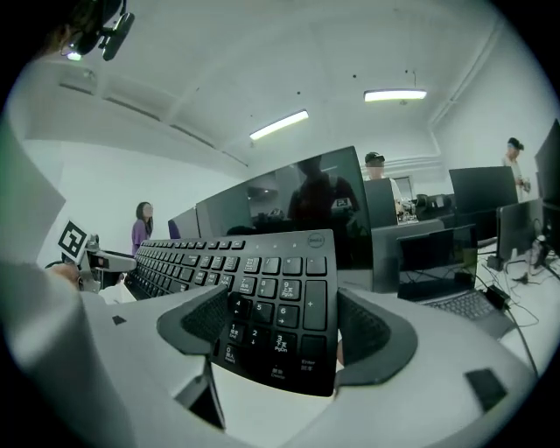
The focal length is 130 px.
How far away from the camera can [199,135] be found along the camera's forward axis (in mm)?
2559

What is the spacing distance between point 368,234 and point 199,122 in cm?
364.7

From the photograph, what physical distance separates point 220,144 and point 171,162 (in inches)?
60.03

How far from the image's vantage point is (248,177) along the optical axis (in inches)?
166.40

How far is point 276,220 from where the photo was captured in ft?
1.177

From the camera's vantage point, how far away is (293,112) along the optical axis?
7.583 ft

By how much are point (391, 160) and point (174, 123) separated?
4902 mm

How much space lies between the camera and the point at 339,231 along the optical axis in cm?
28.6

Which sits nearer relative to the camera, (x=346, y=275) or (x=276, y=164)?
(x=346, y=275)

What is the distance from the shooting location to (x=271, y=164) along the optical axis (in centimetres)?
384.9

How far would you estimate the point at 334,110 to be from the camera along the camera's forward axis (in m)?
2.243

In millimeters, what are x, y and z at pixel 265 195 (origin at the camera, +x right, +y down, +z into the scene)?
(-44, -76, 362)

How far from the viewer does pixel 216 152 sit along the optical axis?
3.106 m

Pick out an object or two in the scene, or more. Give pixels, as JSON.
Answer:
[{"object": "keyboard", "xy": [218, 268]}]

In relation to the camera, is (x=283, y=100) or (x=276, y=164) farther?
(x=276, y=164)

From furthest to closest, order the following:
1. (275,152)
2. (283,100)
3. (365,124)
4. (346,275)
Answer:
(275,152) → (365,124) → (283,100) → (346,275)

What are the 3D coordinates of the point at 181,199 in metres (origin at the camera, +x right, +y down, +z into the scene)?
(-1.855, -0.424, 2.105)

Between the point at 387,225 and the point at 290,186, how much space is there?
0.522 m
